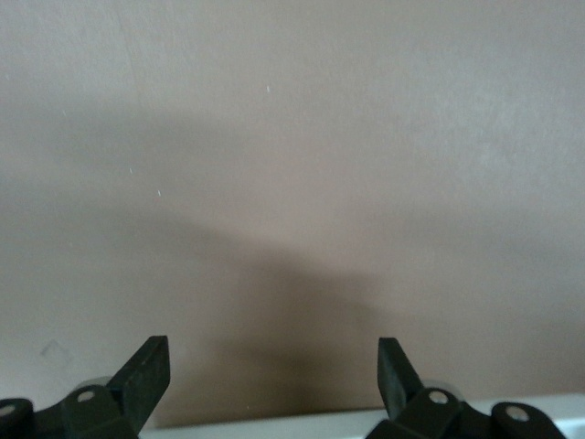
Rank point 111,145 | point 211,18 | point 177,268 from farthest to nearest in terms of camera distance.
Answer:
point 177,268 → point 111,145 → point 211,18

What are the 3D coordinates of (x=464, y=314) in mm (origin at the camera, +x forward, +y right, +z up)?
(284, 137, -73)

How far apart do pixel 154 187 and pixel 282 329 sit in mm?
151

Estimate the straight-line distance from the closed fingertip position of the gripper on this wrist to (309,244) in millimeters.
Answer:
118

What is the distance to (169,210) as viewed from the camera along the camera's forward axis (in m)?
0.266

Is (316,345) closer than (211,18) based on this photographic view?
No

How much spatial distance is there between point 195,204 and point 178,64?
9.7 centimetres

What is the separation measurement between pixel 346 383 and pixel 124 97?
28.6 cm

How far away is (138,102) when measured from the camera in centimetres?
24.5

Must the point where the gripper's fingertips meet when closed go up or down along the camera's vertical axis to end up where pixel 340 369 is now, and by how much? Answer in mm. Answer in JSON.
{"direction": "down", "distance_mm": 62}

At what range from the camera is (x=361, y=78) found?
23.8 cm

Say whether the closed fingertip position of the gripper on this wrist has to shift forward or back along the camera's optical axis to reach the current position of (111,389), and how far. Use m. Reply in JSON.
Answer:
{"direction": "back", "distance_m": 0.051}

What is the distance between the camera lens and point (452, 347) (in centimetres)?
29.3

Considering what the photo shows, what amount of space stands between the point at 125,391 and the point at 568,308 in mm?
320

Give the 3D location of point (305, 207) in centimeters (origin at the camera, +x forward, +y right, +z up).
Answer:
(26.3, 0.8, 1.2)

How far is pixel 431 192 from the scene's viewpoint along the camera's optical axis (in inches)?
10.14

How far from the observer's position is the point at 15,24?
23.4 cm

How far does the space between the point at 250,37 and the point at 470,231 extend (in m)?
0.209

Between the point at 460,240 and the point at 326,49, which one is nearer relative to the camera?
the point at 326,49

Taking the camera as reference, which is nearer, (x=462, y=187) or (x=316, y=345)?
(x=462, y=187)

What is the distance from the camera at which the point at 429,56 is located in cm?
23.3

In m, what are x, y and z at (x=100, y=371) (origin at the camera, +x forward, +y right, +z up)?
(0.307, -0.171, -0.130)

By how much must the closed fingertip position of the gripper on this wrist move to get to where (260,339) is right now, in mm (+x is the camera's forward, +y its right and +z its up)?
(131, -18, -35)

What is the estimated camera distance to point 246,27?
231mm

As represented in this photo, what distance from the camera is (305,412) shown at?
1.033 feet

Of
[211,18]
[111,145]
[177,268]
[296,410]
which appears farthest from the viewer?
[296,410]

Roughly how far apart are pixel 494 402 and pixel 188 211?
30.3cm
